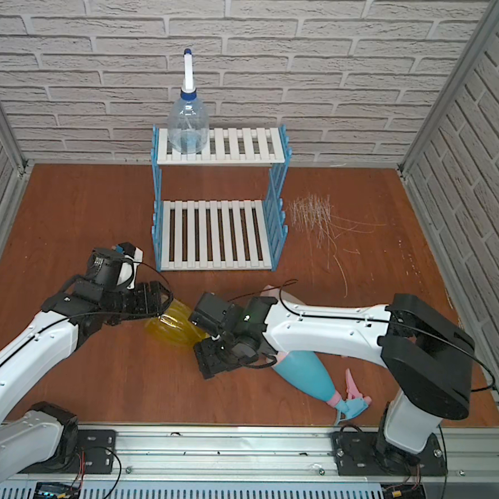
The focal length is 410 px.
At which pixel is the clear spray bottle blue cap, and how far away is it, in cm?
(188, 124), 88.8 cm
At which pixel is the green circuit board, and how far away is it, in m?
(45, 492), 0.735 m
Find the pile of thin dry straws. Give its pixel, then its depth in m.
(315, 211), 1.123 m
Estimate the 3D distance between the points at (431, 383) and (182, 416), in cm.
50.4
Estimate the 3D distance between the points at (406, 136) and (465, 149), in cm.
19.0
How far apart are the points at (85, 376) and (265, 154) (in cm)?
60.2
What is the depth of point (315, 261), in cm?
102.4
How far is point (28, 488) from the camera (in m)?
0.724
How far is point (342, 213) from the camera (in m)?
1.121
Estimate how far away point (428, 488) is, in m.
0.726
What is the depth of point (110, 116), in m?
1.137
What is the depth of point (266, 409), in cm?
81.0
